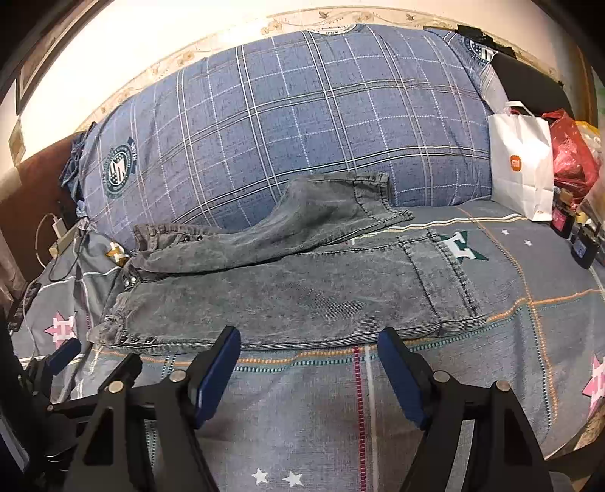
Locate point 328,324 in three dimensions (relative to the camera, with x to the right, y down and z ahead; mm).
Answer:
(24, 62, 241)

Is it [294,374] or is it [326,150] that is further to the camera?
[326,150]

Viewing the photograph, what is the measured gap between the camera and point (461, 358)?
0.177 metres

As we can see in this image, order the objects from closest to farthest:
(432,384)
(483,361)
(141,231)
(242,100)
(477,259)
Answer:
(432,384) < (483,361) < (477,259) < (242,100) < (141,231)

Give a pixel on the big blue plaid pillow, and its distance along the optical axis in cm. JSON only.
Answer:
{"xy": [287, 125], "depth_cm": 39.6}

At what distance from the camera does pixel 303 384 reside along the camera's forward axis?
202 mm

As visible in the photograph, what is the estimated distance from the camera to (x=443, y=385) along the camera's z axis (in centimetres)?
6.5

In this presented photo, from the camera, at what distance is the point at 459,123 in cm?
35.5

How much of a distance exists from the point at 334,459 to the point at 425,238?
30.5 cm

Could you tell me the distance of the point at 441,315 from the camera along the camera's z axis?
21.3 cm

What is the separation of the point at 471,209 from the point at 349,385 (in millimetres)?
412

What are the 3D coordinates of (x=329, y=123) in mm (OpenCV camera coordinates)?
(45, -278, 391)

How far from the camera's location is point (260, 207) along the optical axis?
0.462 metres

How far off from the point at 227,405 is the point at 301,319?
0.409ft

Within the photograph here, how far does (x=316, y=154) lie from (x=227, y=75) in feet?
0.909

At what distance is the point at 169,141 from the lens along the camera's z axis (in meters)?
0.406

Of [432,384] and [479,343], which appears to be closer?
[432,384]

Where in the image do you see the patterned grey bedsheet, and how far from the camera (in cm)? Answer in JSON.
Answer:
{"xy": [302, 416], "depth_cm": 17.8}

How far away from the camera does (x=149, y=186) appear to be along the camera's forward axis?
440 millimetres
